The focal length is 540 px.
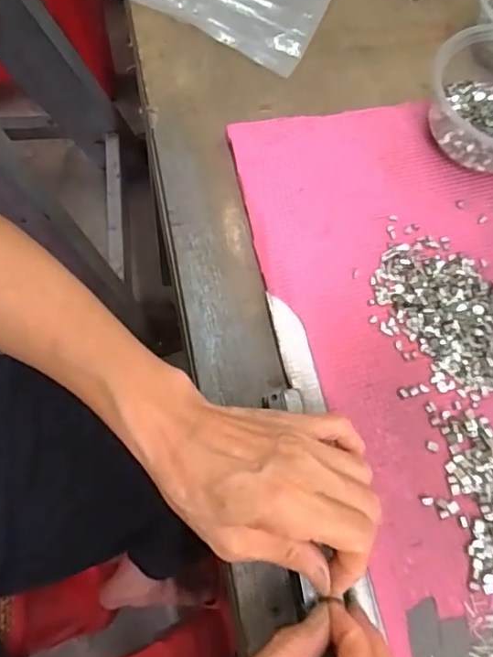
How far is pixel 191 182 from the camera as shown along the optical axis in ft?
1.336

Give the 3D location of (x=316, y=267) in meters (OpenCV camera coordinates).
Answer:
(0.049, -0.047, 0.391)

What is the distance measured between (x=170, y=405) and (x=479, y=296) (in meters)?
0.231

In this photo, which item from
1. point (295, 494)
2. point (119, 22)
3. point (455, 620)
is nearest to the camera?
point (295, 494)

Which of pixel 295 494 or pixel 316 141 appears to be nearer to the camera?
pixel 295 494

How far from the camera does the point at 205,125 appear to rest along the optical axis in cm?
42.1

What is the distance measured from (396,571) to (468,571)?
42 mm

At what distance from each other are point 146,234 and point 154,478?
2.921ft

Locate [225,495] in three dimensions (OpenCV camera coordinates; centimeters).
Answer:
(-1.1, 8.0, 28.7)

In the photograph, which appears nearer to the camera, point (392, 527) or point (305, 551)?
point (305, 551)

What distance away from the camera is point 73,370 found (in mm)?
313

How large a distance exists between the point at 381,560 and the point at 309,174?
0.856 feet

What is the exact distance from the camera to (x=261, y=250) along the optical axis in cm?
39.2

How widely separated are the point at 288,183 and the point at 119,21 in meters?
0.973

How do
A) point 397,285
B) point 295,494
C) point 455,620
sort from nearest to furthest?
1. point 295,494
2. point 455,620
3. point 397,285

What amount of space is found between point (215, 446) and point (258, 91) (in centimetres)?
29.3

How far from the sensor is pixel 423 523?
35.9cm

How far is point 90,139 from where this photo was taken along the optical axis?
3.300ft

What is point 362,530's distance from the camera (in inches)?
11.49

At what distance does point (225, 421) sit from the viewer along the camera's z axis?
1.016ft

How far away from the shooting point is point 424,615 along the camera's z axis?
348 mm

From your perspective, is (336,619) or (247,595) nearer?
(336,619)

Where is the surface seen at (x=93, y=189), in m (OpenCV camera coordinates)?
(-0.336, -0.308, 1.144)
